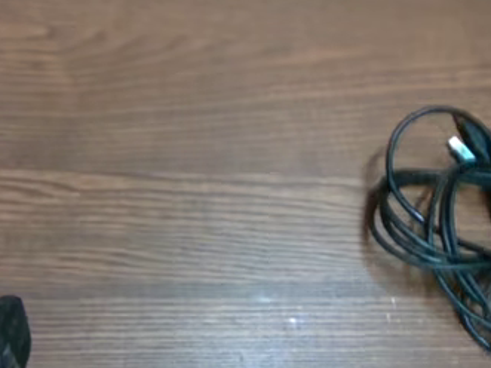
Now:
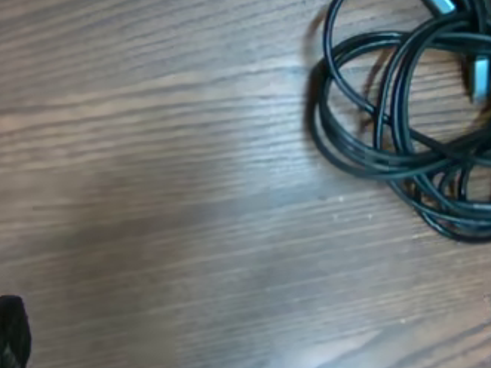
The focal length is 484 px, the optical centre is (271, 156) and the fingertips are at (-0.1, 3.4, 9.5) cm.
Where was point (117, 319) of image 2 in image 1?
out of view
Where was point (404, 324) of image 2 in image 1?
out of view
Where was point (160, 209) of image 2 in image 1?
[231, 278]
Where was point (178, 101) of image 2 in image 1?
[261, 193]
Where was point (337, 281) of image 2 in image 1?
out of view
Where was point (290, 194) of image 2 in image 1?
[348, 288]
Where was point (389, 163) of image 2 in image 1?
[438, 257]
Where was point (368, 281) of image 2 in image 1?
out of view
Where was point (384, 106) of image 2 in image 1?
[434, 217]
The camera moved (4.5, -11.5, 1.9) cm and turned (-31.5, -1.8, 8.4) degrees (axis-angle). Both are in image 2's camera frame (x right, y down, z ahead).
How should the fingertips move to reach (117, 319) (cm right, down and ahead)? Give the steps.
In image 1: out of view, so can't triangulate
Estimated depth: about 26.2 cm
Right of the camera = (x - centre x) * depth / focal length = (117 - 271) * 26.2 / 484 = -8.3 cm
Down from the camera = (y - centre y) * depth / focal length = (319 - 156) * 26.2 / 484 = 8.8 cm
Offset = (right, down, depth) - fingertips = (-8.3, 8.8, 26.2) - (-0.1, 3.4, 9.5) = (-8.2, 5.4, 16.7) cm
If I closed now, would that point be between the fingertips? no
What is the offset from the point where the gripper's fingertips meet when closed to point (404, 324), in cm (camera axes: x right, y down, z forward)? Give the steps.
In image 1: out of view, so can't triangulate
Estimated depth: about 27.8 cm
Right of the camera = (x - centre x) * depth / focal length = (404 - 271) * 27.8 / 484 = 7.6 cm
Down from the camera = (y - centre y) * depth / focal length = (324 - 156) * 27.8 / 484 = 9.6 cm
Offset = (right, down, depth) - fingertips = (7.6, 9.6, 27.8) - (-0.1, 3.4, 9.5) = (7.7, 6.2, 18.3) cm
If I closed now, would that point be between the fingertips? no
